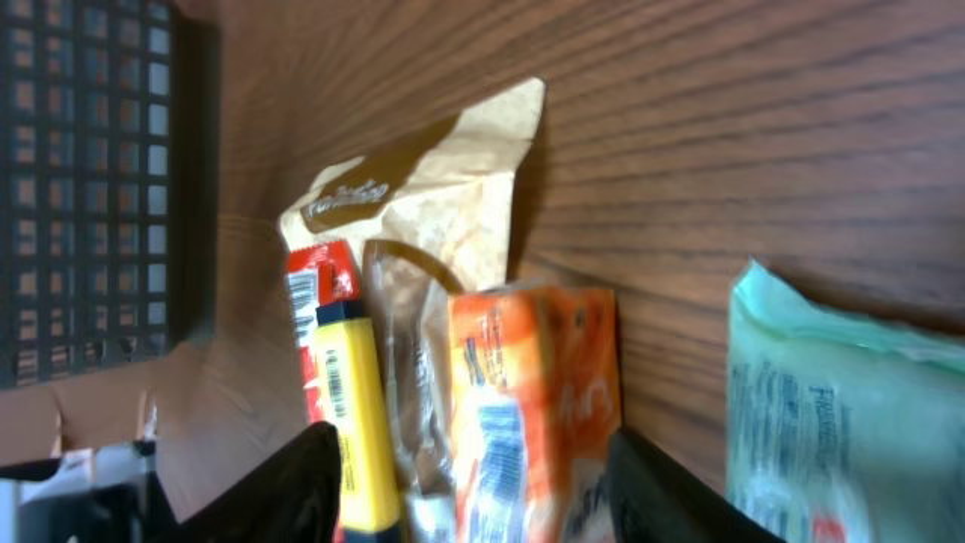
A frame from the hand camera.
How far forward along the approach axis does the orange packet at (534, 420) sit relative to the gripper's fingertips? 0.6in from the fingertips.
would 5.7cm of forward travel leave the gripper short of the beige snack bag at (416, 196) Yes.
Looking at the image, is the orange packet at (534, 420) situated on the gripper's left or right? Going by the photo, right.
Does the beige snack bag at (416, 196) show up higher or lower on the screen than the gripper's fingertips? In the shot, the beige snack bag at (416, 196) appears higher than the gripper's fingertips.
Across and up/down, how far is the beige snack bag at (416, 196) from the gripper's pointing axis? Move the gripper 0.9in left and 0.9in up.
